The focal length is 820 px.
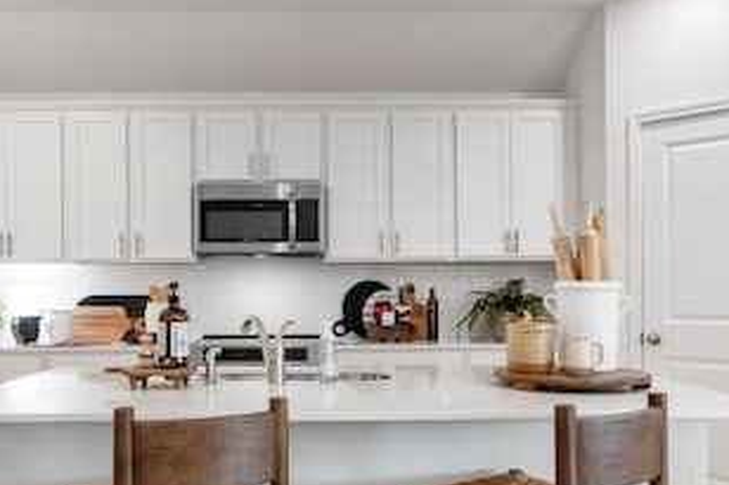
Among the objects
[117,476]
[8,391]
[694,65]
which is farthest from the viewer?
[694,65]

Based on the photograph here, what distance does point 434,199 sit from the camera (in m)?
4.84

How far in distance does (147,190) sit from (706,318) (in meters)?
3.07

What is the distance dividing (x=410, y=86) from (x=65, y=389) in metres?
3.38

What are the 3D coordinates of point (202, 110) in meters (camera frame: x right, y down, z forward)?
(-0.94, -0.76, 4.80)

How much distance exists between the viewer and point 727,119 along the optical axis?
4.00 m

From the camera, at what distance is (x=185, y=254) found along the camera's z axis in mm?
4754

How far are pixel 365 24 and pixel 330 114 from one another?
1.77ft

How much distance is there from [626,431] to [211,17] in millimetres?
3669

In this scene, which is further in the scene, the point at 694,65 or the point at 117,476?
the point at 694,65

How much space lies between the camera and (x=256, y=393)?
225 centimetres

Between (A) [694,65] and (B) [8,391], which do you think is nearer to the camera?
(B) [8,391]

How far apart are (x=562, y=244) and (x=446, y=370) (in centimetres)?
77

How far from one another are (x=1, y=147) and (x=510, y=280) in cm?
311

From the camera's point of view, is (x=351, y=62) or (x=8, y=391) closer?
(x=8, y=391)

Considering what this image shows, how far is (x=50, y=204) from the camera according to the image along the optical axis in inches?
186

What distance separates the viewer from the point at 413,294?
4978 mm

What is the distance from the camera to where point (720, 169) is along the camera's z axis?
4.00 meters

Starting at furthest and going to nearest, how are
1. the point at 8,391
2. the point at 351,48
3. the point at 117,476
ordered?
the point at 351,48 > the point at 8,391 > the point at 117,476

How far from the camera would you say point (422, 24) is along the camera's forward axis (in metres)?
4.72

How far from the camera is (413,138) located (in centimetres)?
486

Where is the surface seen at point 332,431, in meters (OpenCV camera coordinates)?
(-0.09, 0.50, 2.15)

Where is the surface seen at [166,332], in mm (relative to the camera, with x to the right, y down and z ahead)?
(-587, 268, 2408)
